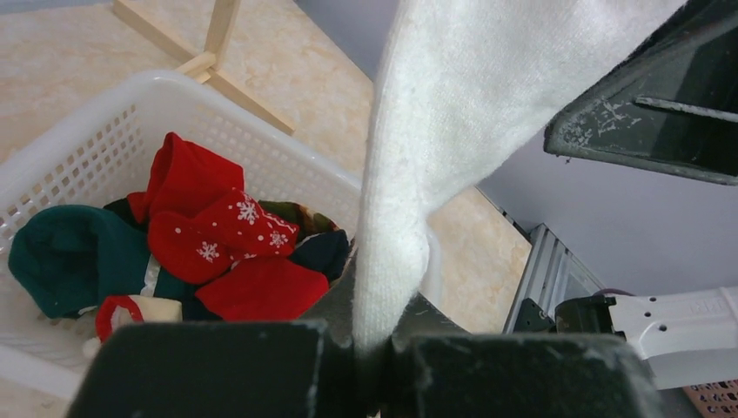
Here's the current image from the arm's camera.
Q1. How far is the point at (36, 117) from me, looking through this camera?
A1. The point at (36, 117) sits about 14.5 in away.

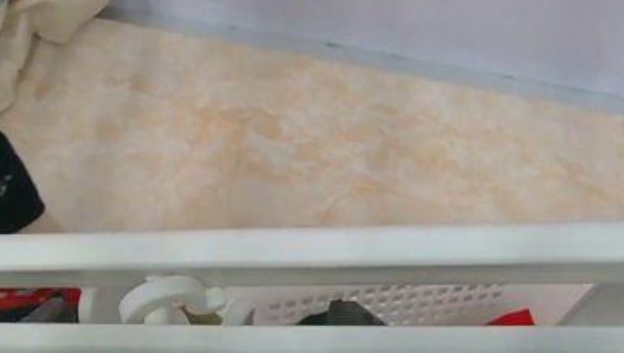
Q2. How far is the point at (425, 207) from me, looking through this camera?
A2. The point at (425, 207) sits about 23.2 in away.

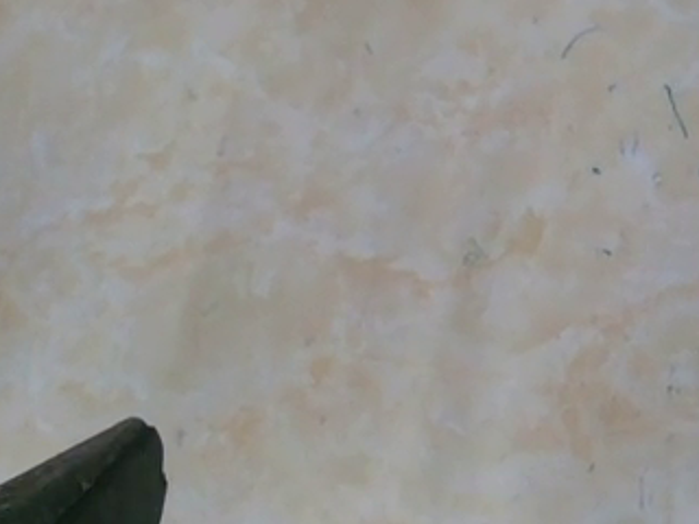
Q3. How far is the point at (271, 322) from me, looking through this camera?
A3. The point at (271, 322) sits about 17.7 in away.

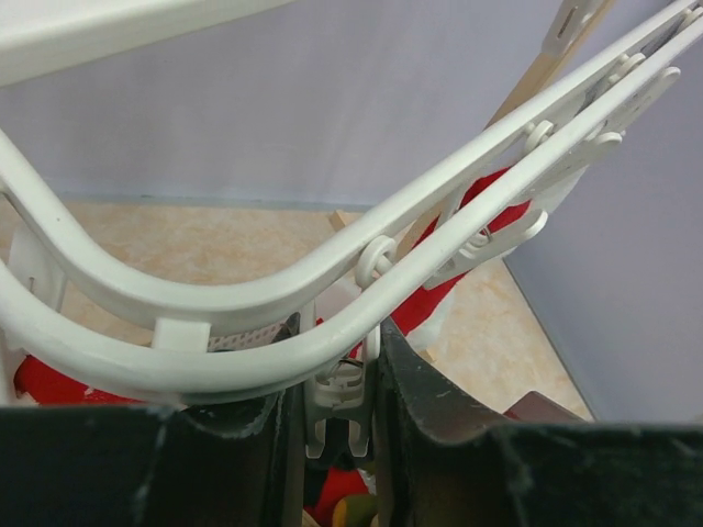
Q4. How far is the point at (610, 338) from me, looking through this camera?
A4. The point at (610, 338) sits about 30.5 in away.

